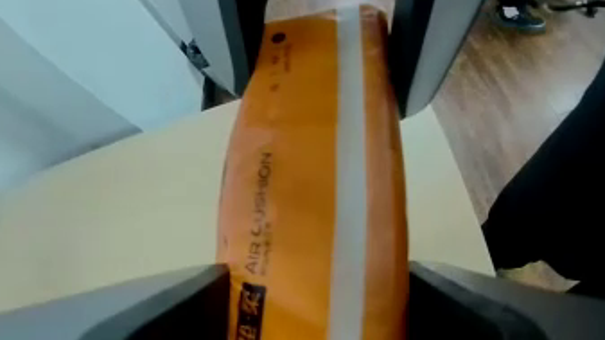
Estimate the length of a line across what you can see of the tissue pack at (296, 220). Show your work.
Actual size ≈ 6.4 cm
Edges: (220, 218), (407, 224)
Size in pixels = sqrt((407 - 220)^2 + (224 - 218)^2) = 187 px
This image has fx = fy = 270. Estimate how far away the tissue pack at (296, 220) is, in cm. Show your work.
Depth = focal length * actual size / size in pixels = 270 * 6.4 / 187 = 9.2 cm
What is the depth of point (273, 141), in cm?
9.7
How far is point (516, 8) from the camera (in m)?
1.134
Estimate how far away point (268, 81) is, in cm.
11.2
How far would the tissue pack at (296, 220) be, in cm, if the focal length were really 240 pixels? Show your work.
Depth = focal length * actual size / size in pixels = 240 * 6.4 / 187 = 8.2 cm
